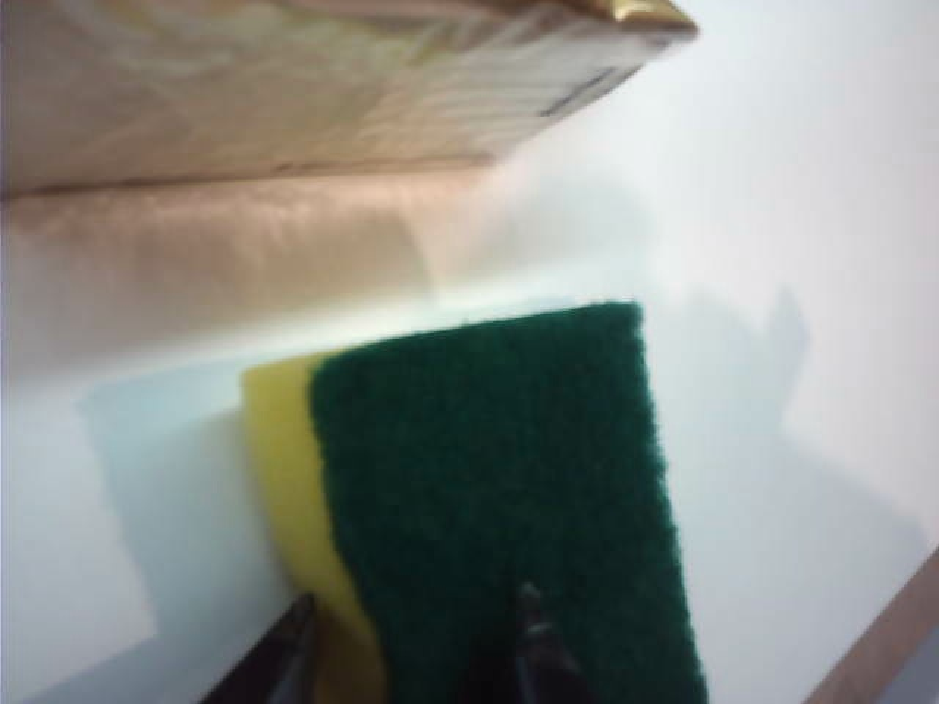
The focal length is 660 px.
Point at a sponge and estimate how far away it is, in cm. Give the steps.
Position in the image: (448, 468)
Endpoints: (437, 331), (496, 668)
Size in pixels = sqrt((496 - 437)^2 + (668 - 331)^2) = 342 px
Physical size ≈ 4.9 cm
Distance = focal length * physical size / size in pixels = 660 * 4.9 / 342 = 9.5 cm
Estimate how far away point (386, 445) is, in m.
0.089
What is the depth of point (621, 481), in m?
0.117
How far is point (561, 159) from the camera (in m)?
0.157
